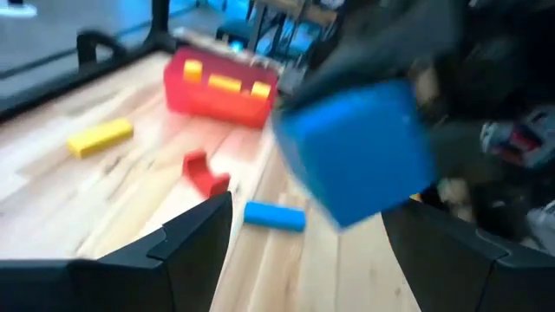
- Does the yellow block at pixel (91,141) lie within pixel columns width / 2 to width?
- No.
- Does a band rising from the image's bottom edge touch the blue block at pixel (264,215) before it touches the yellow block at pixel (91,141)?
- Yes.
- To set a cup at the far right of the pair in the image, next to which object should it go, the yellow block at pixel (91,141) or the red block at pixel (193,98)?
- The red block.
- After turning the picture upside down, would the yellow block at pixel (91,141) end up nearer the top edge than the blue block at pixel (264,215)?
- No.
